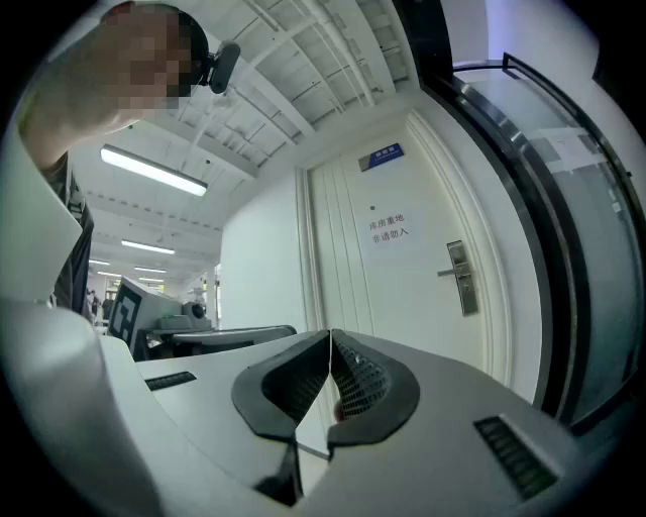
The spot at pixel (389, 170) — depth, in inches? 30.2 inches.
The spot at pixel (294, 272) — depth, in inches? 36.7 inches.
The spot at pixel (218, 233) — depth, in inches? 100.2 inches.
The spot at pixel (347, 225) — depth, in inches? 33.3 inches.
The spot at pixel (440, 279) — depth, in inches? 22.1 inches.
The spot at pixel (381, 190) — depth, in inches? 30.5 inches.
